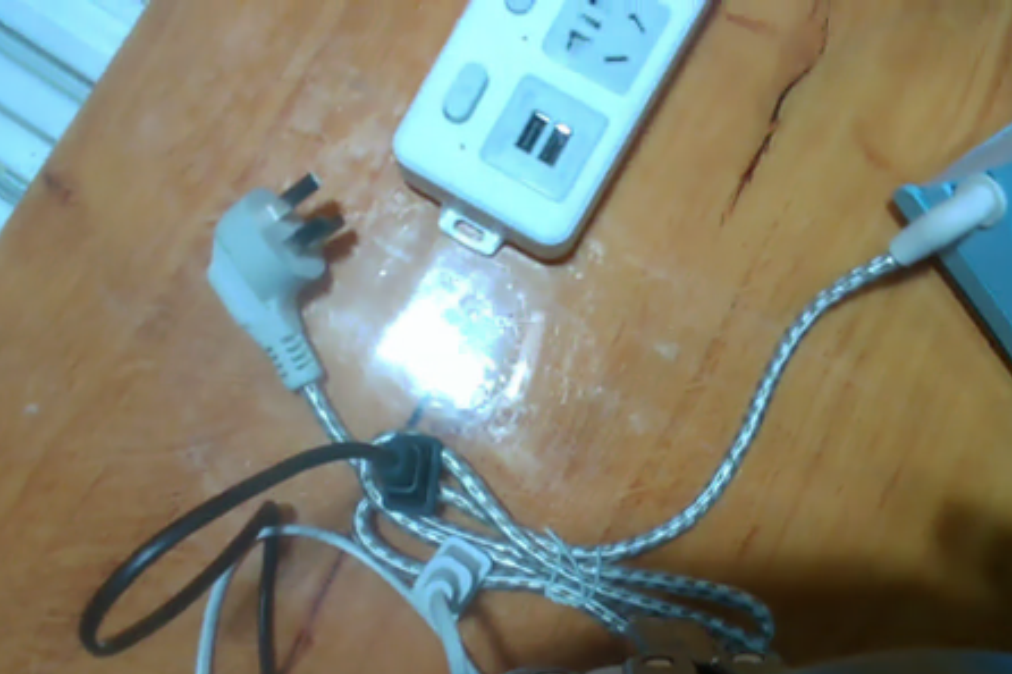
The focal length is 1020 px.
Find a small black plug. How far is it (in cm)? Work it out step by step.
Pixel: (409, 477)
Edge pixels: (408, 434), (408, 514)
Span in the image = 514 − 434 = 80 px
Real span ≈ 2.8 cm
Distance = focal length × real span ÷ span in the image = 1020 × 2.8 ÷ 80 = 35.7 cm
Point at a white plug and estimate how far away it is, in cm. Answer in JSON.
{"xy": [266, 262], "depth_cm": 34.6}
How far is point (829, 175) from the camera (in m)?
0.374
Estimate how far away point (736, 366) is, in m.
0.373
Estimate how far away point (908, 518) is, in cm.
37.0
